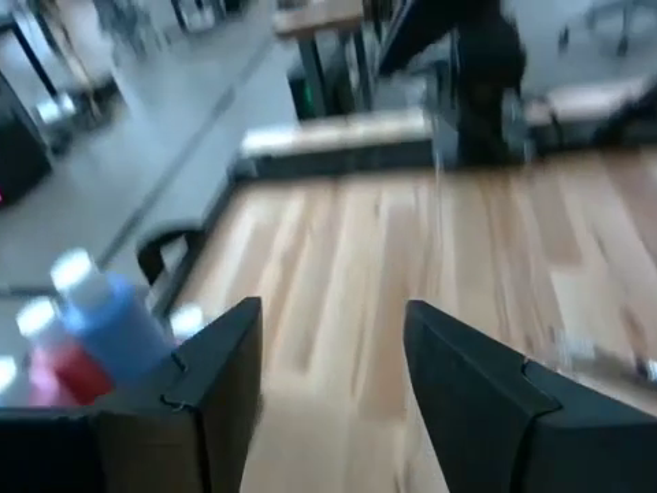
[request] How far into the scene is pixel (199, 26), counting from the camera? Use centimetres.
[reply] 529
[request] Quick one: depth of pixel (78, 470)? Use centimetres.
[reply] 3
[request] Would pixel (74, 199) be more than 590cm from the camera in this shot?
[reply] No.
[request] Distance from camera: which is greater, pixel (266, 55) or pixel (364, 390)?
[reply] pixel (266, 55)
